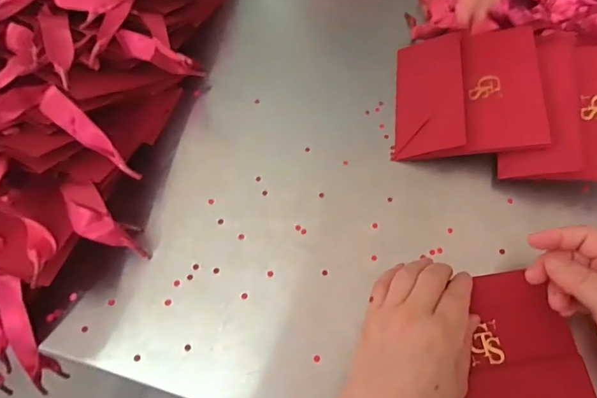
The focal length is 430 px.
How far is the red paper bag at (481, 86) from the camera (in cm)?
42.7
